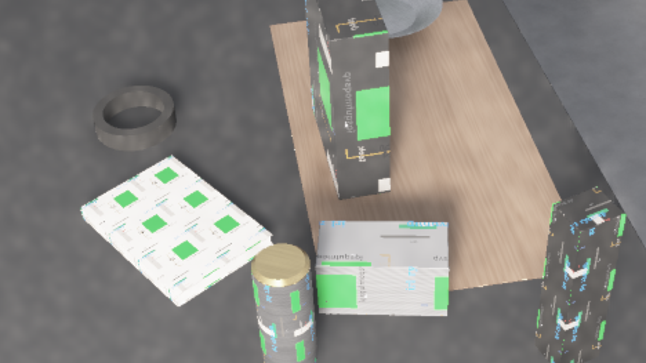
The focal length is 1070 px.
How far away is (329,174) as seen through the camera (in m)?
1.232

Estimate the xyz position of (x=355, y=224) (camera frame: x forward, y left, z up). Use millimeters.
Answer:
(1068, -32, -43)

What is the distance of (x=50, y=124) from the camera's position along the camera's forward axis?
133.2 cm

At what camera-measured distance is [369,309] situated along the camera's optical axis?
106.4 cm

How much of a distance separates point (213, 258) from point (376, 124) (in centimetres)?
22.3

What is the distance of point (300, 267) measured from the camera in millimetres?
939

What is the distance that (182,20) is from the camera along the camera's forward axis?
58.91 inches

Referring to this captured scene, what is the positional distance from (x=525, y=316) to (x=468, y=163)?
23.5 cm

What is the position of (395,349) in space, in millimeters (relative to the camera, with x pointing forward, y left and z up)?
(1036, -70, -163)

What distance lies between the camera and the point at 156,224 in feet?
3.808

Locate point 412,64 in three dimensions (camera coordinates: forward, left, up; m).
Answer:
(1.385, -0.115, 0.151)

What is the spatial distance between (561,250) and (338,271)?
0.218 m

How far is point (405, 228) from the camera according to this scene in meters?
1.060

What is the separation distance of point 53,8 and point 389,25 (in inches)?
19.43

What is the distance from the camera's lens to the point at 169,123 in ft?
4.245

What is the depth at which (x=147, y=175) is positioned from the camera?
4.010 feet

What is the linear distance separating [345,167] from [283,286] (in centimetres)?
26.8
